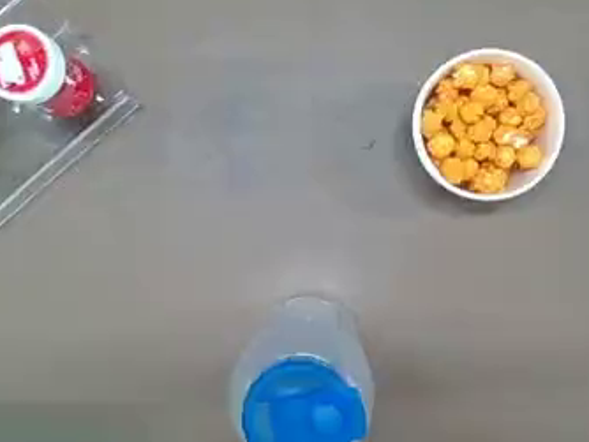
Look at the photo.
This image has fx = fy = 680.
Has the blue cap at (302, 397) got more than 0.5 meters of space between it and the camera? Return JSON. Answer: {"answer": false}
How far is the point at (526, 66) from where the picture was taken in m? Return JSON. Answer: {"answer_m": 0.53}
The point at (284, 437): less than 0.1 meters from camera? Return JSON. Answer: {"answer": false}
Report the depth value at the point at (381, 221). (Unit: m) Return JSON. Answer: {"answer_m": 0.60}
what is distance of the point at (193, 231) to the camera
(Unit: m) Return JSON. Answer: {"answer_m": 0.60}
